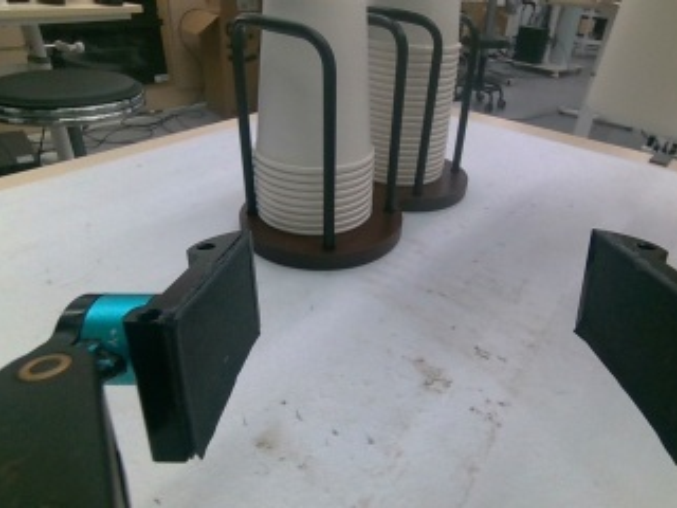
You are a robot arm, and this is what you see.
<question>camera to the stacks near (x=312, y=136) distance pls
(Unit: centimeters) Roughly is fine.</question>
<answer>It's about 25 centimeters away.</answer>
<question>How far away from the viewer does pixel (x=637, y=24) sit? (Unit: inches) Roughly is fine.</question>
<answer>About 7 inches from the camera.</answer>
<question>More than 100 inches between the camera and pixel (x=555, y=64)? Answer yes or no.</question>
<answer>Yes.</answer>
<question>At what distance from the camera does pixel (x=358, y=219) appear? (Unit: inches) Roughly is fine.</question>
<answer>About 11 inches from the camera.</answer>
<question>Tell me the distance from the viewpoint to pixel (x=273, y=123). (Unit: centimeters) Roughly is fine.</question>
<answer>Roughly 26 centimeters from the viewpoint.</answer>
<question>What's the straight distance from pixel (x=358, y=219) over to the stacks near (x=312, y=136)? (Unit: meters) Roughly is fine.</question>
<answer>Roughly 0.06 meters.</answer>
